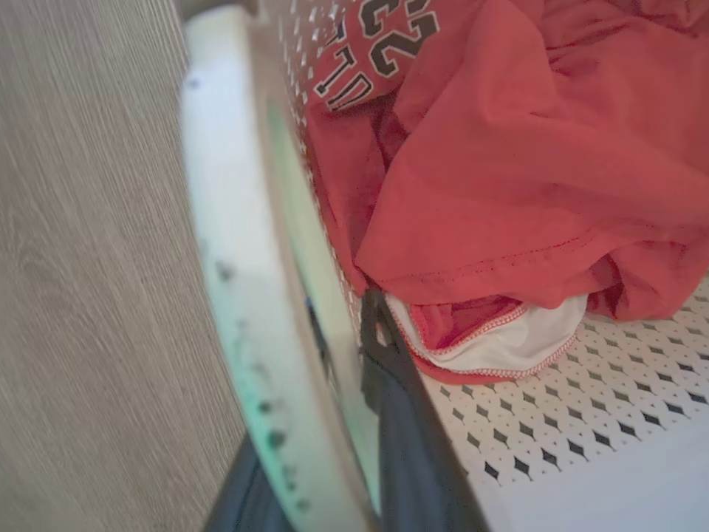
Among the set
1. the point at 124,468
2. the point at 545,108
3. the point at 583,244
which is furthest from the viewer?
the point at 124,468

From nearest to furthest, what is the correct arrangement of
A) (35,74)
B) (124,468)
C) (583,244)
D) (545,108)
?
(545,108)
(583,244)
(35,74)
(124,468)

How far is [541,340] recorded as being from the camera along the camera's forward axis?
168 millimetres

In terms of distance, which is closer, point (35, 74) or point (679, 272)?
point (679, 272)

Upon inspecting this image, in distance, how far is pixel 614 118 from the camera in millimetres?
128

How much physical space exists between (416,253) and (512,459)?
89 mm

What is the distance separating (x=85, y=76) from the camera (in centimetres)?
28.5

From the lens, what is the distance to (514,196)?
0.424 feet

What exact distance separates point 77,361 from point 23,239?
0.382 feet

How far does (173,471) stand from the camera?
35.8cm

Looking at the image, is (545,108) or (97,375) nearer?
(545,108)

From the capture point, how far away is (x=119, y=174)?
29.4 cm

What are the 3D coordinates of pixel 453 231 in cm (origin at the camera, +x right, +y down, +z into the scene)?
(3.8, -1.3, 13.7)

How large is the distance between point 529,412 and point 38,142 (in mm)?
400

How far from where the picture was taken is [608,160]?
11.6cm

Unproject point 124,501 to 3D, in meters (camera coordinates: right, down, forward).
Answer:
(-0.233, 0.239, 0.360)

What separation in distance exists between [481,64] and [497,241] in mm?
65

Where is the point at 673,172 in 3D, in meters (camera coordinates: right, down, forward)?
(0.116, -0.034, 0.124)

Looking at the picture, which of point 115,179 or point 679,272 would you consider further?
point 115,179

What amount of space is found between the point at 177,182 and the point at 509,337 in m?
0.280

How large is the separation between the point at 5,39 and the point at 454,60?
37.9cm

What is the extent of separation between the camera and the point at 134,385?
0.333m

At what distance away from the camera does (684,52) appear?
13.9 centimetres
